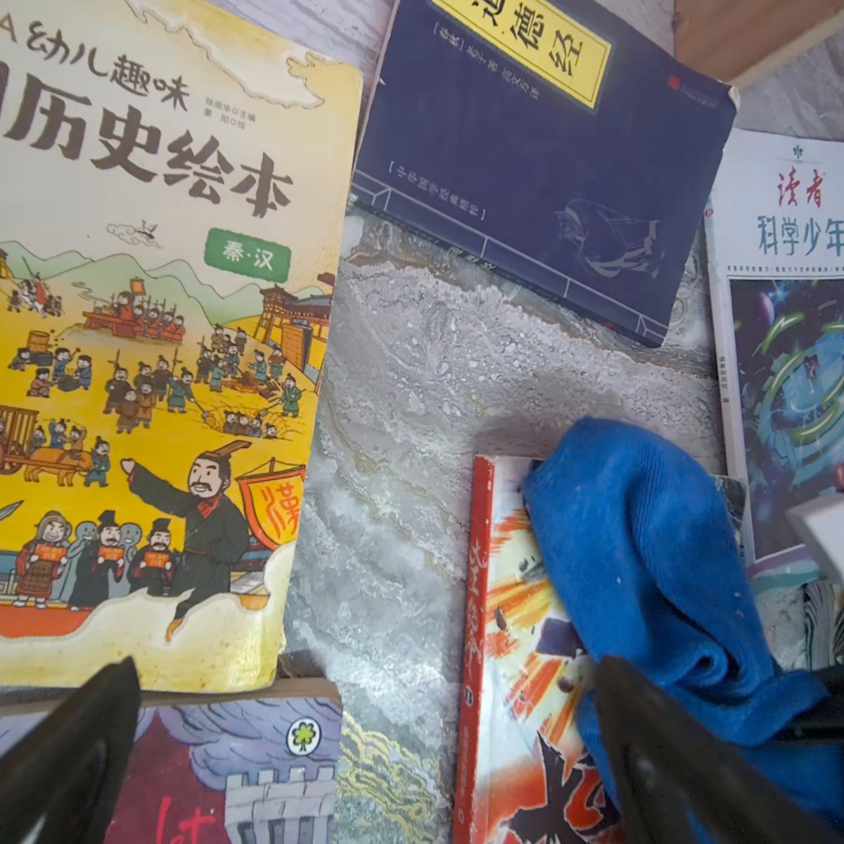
Find the distance between the cloth @ (632, 525) and the camera. Report lengths in centimeters. Answer in a sentence.
Answer: I'd estimate 20.6cm.
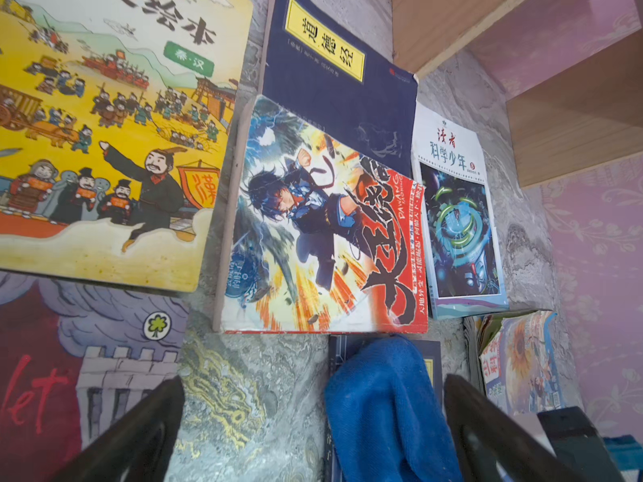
Find the distance between the cover @ (326, 76) and the camera. Report lengths in centimeters. Answer in a sentence.
Answer: I'd estimate 25.7cm.
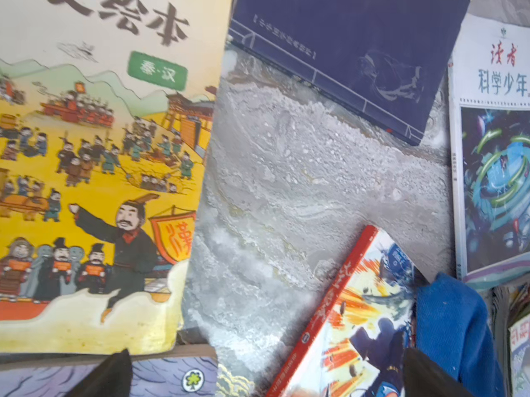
Find the distance between the cover @ (501, 68) and the camera. Report lengths in centimeters. Answer in a sentence.
Answer: I'd estimate 30.1cm.
